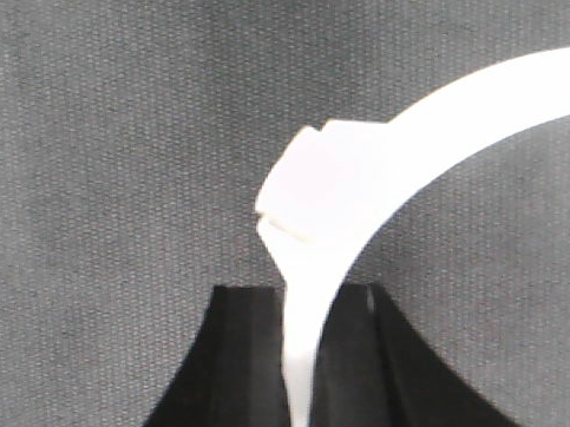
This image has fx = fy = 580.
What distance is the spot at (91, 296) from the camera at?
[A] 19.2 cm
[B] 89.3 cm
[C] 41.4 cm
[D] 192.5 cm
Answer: A
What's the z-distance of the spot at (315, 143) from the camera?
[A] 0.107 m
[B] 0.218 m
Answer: A
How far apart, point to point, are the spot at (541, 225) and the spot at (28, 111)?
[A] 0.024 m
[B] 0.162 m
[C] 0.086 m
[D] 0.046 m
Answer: B
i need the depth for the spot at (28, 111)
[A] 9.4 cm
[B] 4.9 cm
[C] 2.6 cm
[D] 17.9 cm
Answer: D
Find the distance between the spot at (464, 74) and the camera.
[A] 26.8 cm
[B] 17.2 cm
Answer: B
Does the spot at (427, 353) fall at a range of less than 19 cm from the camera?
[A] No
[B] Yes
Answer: B
